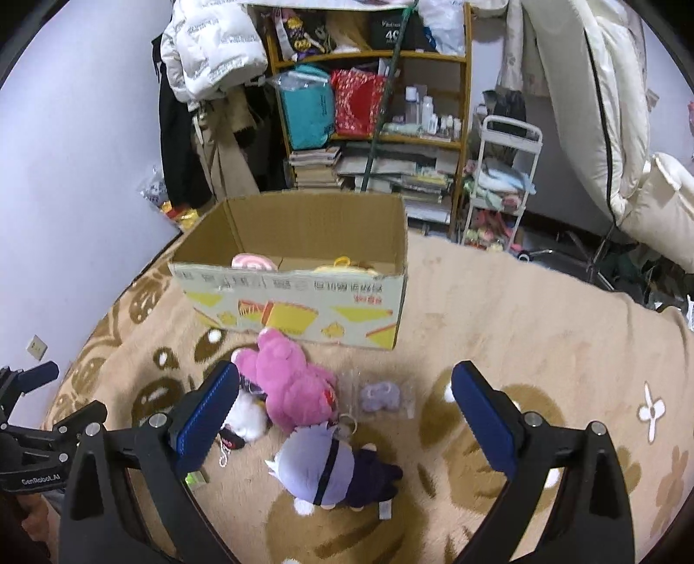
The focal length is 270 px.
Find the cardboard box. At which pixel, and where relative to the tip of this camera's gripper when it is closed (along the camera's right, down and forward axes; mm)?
[304,304], offset (-39, -22, 115)

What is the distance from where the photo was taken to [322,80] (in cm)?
70.8

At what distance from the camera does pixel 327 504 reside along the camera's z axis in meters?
0.173

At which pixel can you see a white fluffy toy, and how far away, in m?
(247, 419), 0.213 m

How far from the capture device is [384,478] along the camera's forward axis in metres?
0.182

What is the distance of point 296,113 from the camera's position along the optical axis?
788 millimetres

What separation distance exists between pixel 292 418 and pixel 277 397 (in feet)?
0.077

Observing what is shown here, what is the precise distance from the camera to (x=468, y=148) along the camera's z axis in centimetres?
79.3

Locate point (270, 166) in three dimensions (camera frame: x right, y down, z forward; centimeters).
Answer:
(-33.6, -54.4, 108.3)

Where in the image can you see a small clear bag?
(382, 397)

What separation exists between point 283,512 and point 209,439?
0.197 metres

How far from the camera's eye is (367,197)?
30.5cm

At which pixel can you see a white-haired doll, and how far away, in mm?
(334, 471), 176 mm

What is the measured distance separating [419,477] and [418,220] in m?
1.013

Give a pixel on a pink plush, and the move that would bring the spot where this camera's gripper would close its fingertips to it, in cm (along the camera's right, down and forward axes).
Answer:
[289,382], offset (-5.0, 4.7, 9.6)

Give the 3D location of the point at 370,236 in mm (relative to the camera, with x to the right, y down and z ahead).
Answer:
(33, -67, 345)

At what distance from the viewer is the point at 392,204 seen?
0.305m

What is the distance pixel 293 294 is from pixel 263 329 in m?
0.063

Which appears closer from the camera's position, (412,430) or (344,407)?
(412,430)

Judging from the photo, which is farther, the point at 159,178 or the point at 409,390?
the point at 159,178

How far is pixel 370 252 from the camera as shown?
0.364m

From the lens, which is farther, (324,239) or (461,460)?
(324,239)
